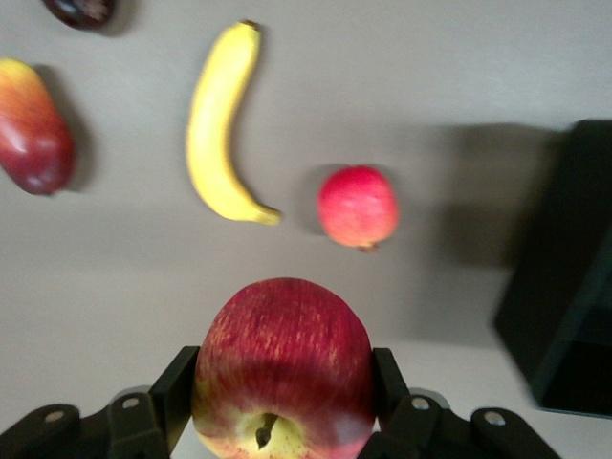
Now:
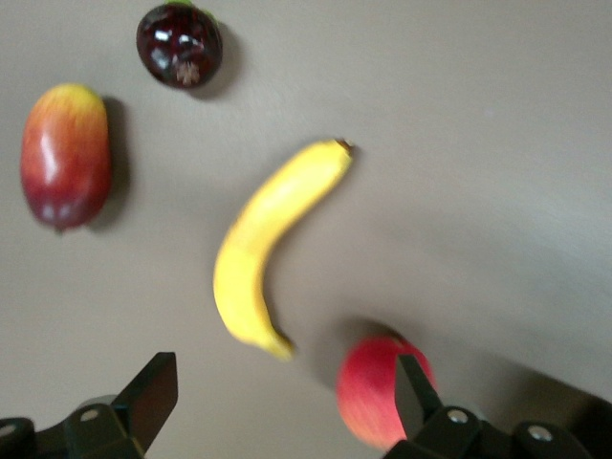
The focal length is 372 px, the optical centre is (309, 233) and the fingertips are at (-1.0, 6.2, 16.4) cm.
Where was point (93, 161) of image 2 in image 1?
[47, 122]
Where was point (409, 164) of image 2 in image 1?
[307, 21]
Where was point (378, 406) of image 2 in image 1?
[352, 210]
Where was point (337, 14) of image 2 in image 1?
out of view
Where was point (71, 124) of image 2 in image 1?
[15, 93]
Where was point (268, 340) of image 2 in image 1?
[257, 213]
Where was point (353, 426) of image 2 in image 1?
[341, 235]
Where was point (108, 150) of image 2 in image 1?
[56, 110]
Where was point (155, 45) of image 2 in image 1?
out of view
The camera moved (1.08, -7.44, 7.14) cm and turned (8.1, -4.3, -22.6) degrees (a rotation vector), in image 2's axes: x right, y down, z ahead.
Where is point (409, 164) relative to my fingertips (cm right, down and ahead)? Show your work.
Same point in image 1: (307, 21)
Lens distortion: small
Without the rotation = (307, 21) rotated by (-8.1, 4.3, 22.6) degrees = (401, 103)
Shift in y = 103 - 164 = -61 px
Pixels from centre = 103 - 233 = -130 px
Depth = (focal length * move down - pixels from centre * move ahead) / shift = (372 * (-7.44) - (-130) * 7.14) / (-61) = (-2767.68 - (-928.2)) / (-61) = -1839.48 / (-61) = 30.2 cm
Right of the camera = (x - centre x) * depth / focal length = (409 - 309) * 30.2 / 372 = 8.1 cm
Down from the camera = (y - centre y) * depth / focal length = (164 - 233) * 30.2 / 372 = -5.6 cm
From the fingertips = (right, down, depth) - fingertips = (8.1, -5.6, 30.2) - (-1.0, 6.2, 16.4) = (9.1, -11.8, 13.8) cm
Between the fingers? no
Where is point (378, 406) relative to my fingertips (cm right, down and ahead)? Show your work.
Same point in image 1: (352, 210)
Lens distortion: small
Without the rotation = (352, 210) rotated by (-8.1, 4.3, 22.6) degrees = (375, 286)
Shift in y = 286 - 406 = -120 px
Pixels from centre = 286 - 233 = 53 px
Depth = (focal length * move down - pixels from centre * move ahead) / shift = (372 * (-7.44) - 53 * 7.14) / (-120) = (-2767.68 - 378.42) / (-120) = -3146.1 / (-120) = 26.2 cm
Right of the camera = (x - centre x) * depth / focal length = (378 - 309) * 26.2 / 372 = 4.9 cm
Down from the camera = (y - centre y) * depth / focal length = (406 - 233) * 26.2 / 372 = 12.2 cm
From the fingertips = (right, down, depth) - fingertips = (4.9, 12.2, 26.2) - (-1.0, 6.2, 16.4) = (5.9, 6.0, 9.8) cm
Between the fingers? no
